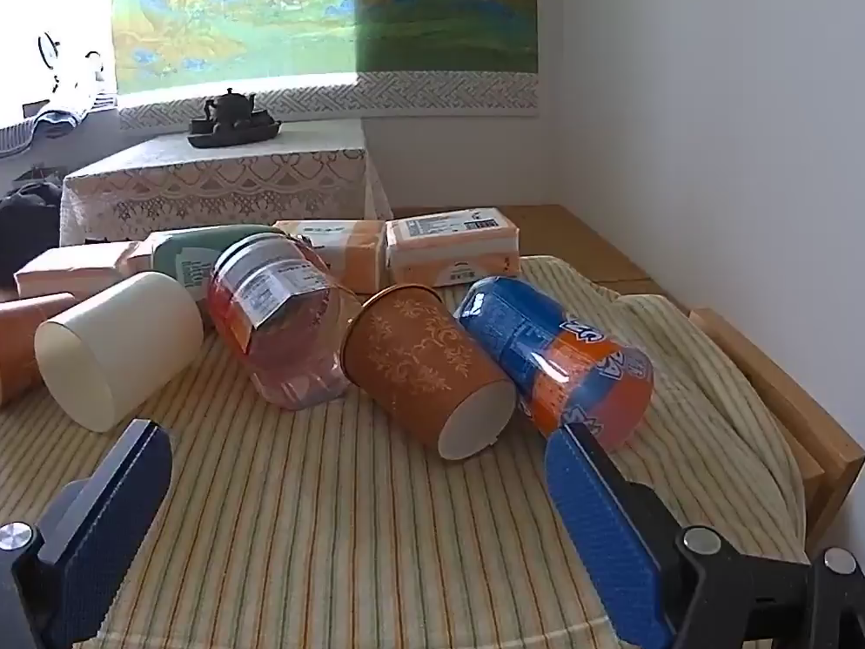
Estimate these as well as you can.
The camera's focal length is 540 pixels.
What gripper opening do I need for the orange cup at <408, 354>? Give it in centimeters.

The orange cup at <408, 354>: about 5.8 cm.

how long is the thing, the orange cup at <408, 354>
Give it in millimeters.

I'd put the orange cup at <408, 354> at 103 mm.

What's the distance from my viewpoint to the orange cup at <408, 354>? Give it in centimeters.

Roughly 27.4 cm from the viewpoint.

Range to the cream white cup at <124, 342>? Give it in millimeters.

Roughly 289 mm from the viewpoint.

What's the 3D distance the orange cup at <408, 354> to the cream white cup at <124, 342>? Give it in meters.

It's about 0.162 m.

